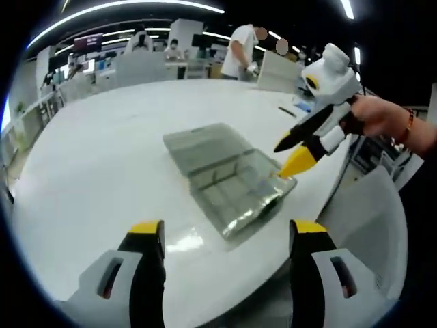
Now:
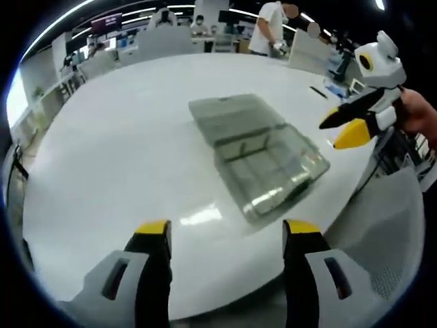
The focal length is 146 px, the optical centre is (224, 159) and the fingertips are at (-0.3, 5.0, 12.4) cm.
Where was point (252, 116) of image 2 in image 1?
[221, 145]
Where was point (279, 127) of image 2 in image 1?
[247, 153]
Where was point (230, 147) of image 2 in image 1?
[203, 176]
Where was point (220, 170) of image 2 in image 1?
[196, 198]
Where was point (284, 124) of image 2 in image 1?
[251, 150]
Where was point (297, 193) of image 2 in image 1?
[267, 211]
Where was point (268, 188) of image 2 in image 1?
[241, 211]
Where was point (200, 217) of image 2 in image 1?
[179, 241]
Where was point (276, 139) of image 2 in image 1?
[245, 164]
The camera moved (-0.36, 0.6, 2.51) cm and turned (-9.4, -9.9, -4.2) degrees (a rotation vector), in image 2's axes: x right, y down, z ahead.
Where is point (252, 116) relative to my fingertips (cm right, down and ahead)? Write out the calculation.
Same point in image 1: (221, 145)
Lens distortion: small
Without the rotation = (221, 145) rotated by (9.4, 9.9, 4.2) degrees = (249, 121)
Shift in y = 121 - 116 = 5 px, too small to triangulate
Depth ~ 28.1 cm
Right of the camera ~ 5.5 cm
Down from the camera ~ -8.6 cm
Offset = (right, down, depth) - fingertips = (5.5, -8.6, 28.1) - (-0.3, 5.0, 12.4) = (5.8, -13.6, 15.7) cm
Is that point where the fingertips would close? no
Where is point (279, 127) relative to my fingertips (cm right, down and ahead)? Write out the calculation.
Same point in image 1: (247, 153)
Lens distortion: small
Without the rotation = (247, 153) rotated by (9.4, 9.9, 4.2) degrees = (276, 131)
Shift in y = 131 - 127 = 4 px, too small to triangulate
Depth ~ 25.2 cm
Right of the camera ~ 10.1 cm
Down from the camera ~ -5.9 cm
Offset = (right, down, depth) - fingertips = (10.1, -5.9, 25.2) - (-0.3, 5.0, 12.4) = (10.4, -10.9, 12.8) cm
Is that point where the fingertips would close? no
